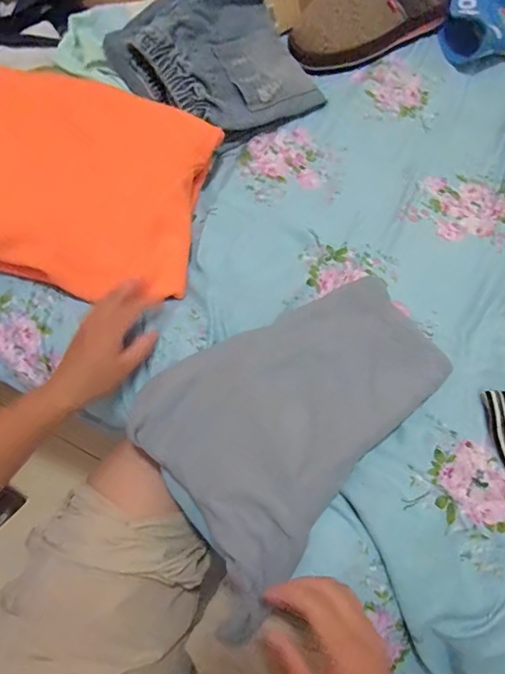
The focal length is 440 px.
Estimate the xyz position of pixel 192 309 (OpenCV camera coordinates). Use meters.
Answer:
(-0.066, -0.030, 0.493)

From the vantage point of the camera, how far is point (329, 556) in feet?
1.223

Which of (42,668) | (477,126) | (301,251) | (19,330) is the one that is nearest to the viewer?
(42,668)

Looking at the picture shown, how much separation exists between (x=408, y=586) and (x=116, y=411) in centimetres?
32.1

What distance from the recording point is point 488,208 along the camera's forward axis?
57.9 cm

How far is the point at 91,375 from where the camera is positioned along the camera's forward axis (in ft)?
1.371

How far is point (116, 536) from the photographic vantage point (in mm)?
412

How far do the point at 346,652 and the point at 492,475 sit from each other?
0.792 feet

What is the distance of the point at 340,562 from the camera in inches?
14.62

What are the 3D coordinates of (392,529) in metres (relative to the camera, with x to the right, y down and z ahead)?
(0.125, 0.171, 0.384)

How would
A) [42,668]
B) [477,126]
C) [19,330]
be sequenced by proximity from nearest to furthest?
1. [42,668]
2. [19,330]
3. [477,126]

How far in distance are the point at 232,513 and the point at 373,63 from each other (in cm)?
69.5

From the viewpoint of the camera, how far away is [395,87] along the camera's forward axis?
26.35 inches

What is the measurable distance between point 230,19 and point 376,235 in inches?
14.09

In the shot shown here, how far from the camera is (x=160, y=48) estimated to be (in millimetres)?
559

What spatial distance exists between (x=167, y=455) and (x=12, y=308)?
0.248 metres

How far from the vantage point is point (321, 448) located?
0.384 m

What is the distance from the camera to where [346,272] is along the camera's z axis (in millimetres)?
524

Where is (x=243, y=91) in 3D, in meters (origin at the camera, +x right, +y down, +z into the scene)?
(-0.011, -0.336, 0.614)

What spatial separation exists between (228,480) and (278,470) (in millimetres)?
44

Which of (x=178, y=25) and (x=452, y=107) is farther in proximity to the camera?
(x=452, y=107)

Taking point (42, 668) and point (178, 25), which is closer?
point (42, 668)

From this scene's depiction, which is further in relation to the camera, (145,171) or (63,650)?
(145,171)
